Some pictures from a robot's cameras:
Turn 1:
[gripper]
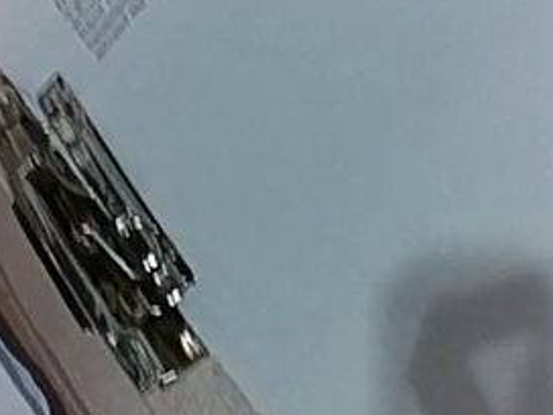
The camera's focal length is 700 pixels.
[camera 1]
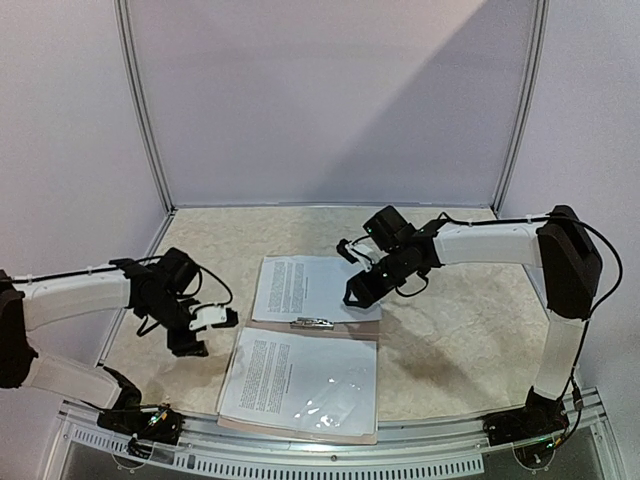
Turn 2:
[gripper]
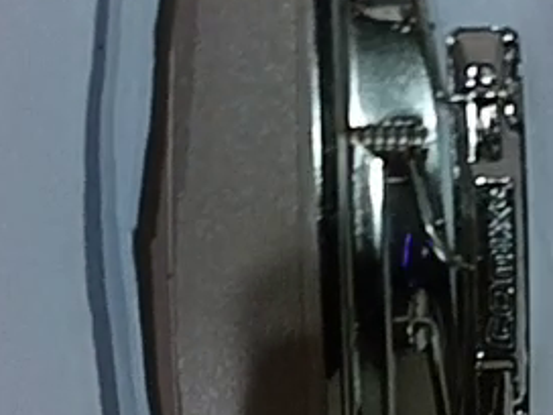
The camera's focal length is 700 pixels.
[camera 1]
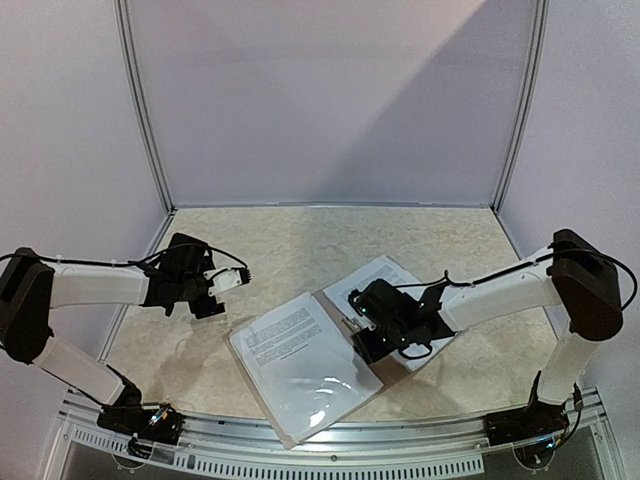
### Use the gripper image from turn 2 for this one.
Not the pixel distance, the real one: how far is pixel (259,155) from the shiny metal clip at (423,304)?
around 1.2 inches

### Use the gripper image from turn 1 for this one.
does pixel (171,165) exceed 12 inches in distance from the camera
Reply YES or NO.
NO

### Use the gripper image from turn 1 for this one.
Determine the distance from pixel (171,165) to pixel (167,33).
around 1.4 inches

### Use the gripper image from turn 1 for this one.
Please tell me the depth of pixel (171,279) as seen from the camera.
around 6.7 inches

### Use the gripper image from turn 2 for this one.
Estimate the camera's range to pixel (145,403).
around 4.0 inches

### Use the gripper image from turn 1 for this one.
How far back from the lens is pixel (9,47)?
around 7.7 inches

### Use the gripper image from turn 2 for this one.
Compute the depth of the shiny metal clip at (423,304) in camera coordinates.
around 3.6 inches

